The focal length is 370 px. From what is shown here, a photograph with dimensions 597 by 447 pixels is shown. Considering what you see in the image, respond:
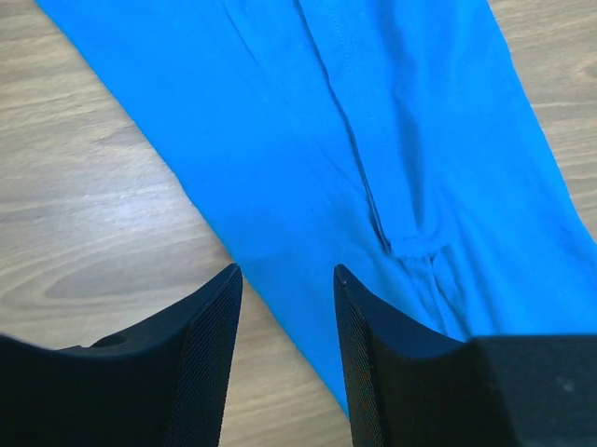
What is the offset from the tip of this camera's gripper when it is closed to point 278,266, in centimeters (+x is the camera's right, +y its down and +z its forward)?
(-0.7, 0.6, 6.2)

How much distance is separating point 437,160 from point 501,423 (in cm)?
20.6

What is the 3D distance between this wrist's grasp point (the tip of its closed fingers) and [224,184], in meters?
0.078

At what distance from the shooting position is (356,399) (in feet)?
0.310

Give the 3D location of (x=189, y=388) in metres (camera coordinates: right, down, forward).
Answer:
(-0.025, 0.037, 0.083)

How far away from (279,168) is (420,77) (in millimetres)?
96

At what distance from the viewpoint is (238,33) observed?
0.646 feet

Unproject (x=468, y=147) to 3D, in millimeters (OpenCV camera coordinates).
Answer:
(103, -50, 222)

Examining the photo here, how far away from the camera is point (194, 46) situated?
19.4 cm

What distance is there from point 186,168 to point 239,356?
11.6cm

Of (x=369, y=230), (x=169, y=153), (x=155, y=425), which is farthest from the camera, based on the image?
(x=369, y=230)

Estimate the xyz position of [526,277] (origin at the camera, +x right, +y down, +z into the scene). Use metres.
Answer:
(0.148, 0.032, 0.237)

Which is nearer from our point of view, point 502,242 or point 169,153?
point 169,153

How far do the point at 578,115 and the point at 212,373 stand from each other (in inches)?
10.67

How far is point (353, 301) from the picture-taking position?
0.338 feet

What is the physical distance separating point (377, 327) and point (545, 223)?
205mm

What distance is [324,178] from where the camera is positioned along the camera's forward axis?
0.213 metres

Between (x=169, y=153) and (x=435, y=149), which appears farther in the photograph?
(x=435, y=149)

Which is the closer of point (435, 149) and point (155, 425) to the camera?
point (155, 425)

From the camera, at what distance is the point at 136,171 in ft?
0.661

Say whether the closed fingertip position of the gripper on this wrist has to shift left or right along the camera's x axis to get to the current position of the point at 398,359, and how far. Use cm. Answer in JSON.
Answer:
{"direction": "right", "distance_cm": 2.0}

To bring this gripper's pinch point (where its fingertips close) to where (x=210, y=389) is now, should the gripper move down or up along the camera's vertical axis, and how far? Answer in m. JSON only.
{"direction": "down", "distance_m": 0.028}

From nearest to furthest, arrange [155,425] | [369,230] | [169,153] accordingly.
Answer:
[155,425], [169,153], [369,230]

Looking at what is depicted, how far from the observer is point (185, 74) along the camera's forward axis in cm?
19.5

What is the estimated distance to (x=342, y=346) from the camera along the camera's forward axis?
0.125 metres

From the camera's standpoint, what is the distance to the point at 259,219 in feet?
0.685

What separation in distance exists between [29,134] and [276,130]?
0.431 ft
